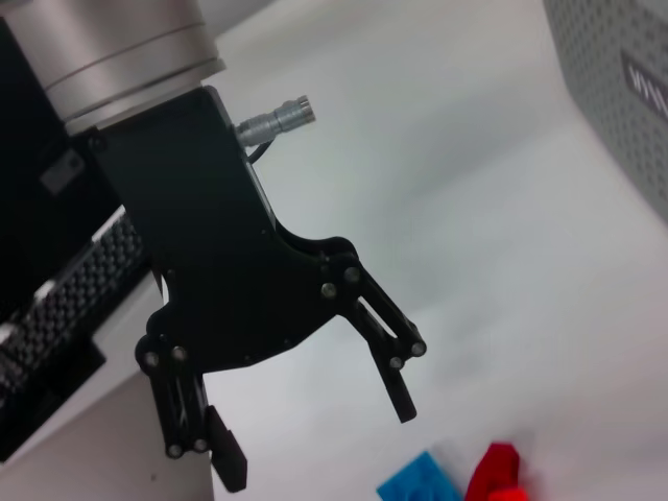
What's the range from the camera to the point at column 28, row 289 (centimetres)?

approximately 76.5 cm

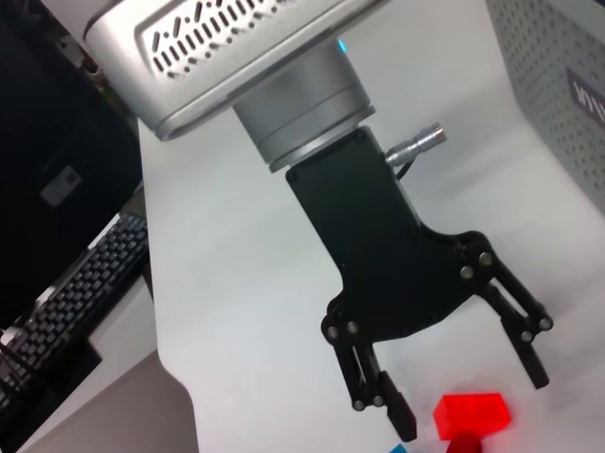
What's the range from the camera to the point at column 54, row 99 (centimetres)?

approximately 68.9 cm

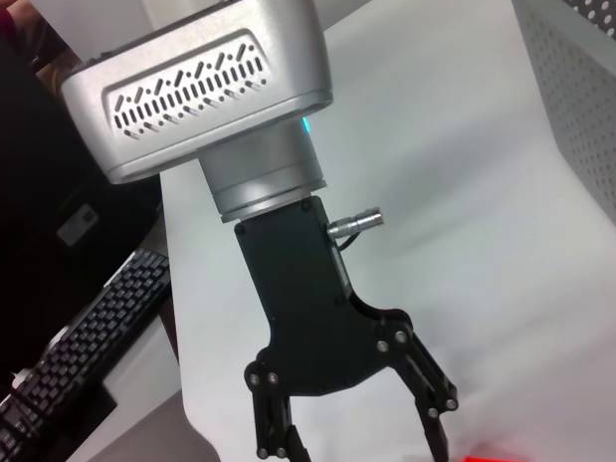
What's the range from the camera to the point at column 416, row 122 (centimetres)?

approximately 50.9 cm

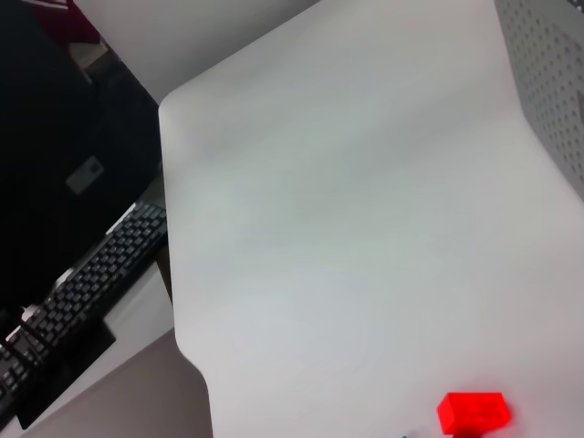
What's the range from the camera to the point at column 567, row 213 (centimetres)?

approximately 35.6 cm

